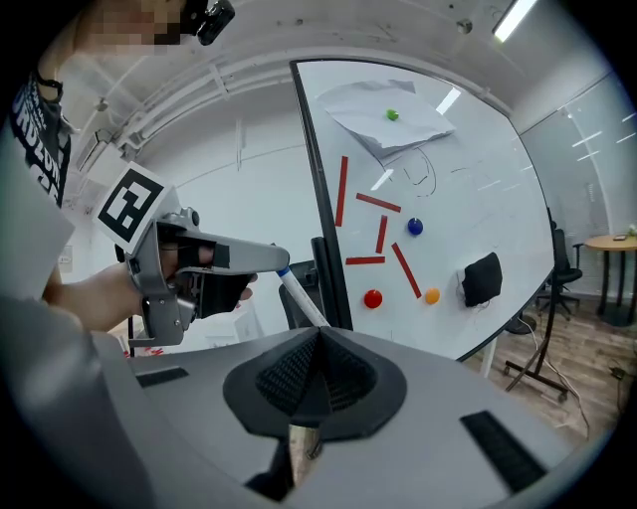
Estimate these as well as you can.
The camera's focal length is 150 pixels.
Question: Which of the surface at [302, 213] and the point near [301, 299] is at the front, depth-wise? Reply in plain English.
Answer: The point near [301, 299] sits closer.

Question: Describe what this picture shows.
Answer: A person holds a gripper device with a black-and-white square tag beside a whiteboard that has red strips, colored round magnets, a sheet of paper and a black cloth on it, in a bright room.

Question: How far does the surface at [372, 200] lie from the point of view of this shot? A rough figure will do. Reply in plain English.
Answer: Roughly 9 inches.

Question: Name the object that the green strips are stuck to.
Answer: The strips are red, and they're on the whiteboard.

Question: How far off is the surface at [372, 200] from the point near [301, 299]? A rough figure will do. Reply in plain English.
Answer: That's roughly 8 inches.

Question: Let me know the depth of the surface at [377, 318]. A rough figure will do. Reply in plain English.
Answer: 9 inches, roughly.

